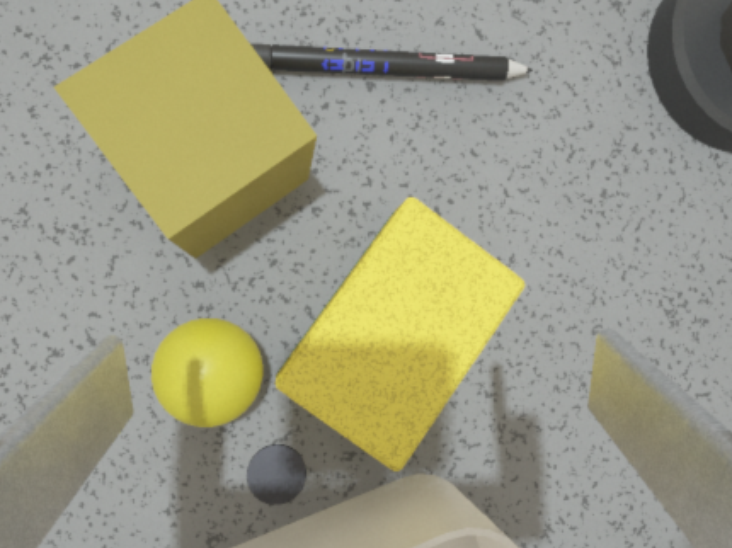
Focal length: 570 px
the block at 194,125 distance from viewpoint: 177 mm.
closer to camera (the ball at 206,371 vs the pen at 387,62): The ball.
the coin at 276,473 depth value: 225 mm.
the sponge at 399,334 depth (from camera): 210 mm.
point 201,63-to-point 140,540 depth gap: 38 mm.
sensor-to-point 172,235 distance: 173 mm.
point 652,298 distance to camera: 258 mm.
point 264,99 depth: 181 mm.
